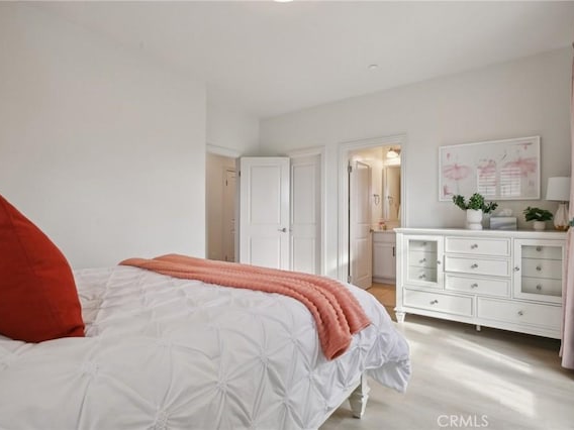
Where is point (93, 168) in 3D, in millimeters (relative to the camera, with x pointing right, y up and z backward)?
(-1643, 400, -2704)

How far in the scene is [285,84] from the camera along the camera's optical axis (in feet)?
12.0

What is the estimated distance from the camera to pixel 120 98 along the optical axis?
9.51 ft

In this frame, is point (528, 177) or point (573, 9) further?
point (528, 177)

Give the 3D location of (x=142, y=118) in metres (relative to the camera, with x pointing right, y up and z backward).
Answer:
(-1.39, 0.94, -3.06)

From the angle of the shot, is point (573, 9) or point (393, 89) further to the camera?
point (393, 89)

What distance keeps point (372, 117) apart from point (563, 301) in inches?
106

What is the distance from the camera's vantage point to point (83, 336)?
3.19ft

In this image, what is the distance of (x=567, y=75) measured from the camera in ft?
8.81

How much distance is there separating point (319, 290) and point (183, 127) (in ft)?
8.74

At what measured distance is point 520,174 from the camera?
114 inches

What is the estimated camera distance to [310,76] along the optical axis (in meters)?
3.44

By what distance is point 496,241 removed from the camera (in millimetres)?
2654

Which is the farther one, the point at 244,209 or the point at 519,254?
the point at 244,209

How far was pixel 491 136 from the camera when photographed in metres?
3.07

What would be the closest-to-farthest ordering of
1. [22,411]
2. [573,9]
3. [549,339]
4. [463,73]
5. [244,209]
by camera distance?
[22,411]
[573,9]
[549,339]
[463,73]
[244,209]

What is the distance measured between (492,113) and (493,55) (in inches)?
21.6

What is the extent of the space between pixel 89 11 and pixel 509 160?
3.91m

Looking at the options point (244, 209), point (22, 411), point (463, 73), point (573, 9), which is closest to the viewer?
point (22, 411)

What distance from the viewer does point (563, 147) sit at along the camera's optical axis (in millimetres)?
2690

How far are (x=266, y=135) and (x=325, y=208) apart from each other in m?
1.60

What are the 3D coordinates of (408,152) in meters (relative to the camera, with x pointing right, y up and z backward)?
(1.45, 0.74, -3.58)

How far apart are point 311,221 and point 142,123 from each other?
2.49m
